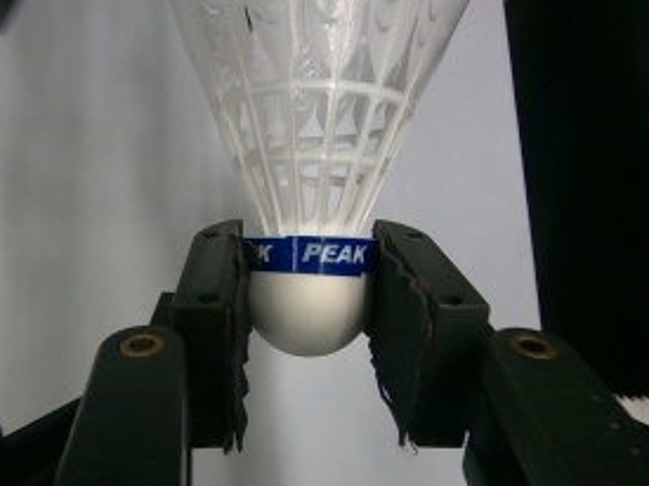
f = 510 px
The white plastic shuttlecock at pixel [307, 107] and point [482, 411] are two inches apart.
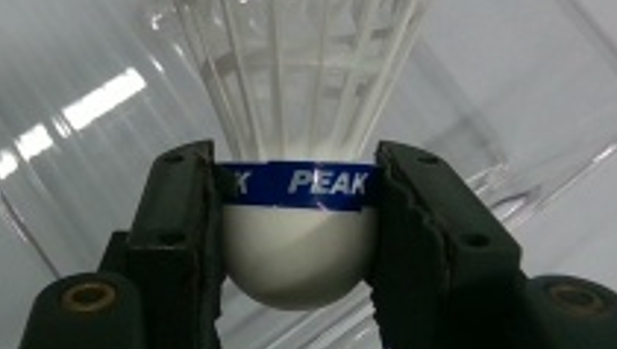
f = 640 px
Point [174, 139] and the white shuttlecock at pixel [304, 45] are six inches apart.
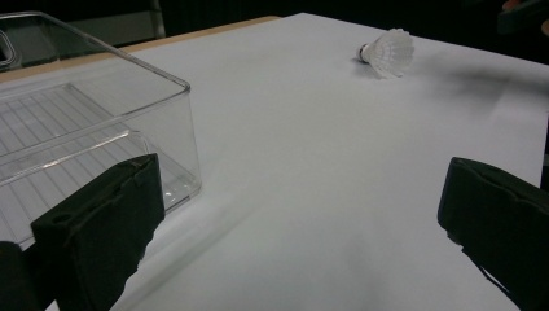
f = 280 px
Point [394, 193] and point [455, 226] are five inches apart.
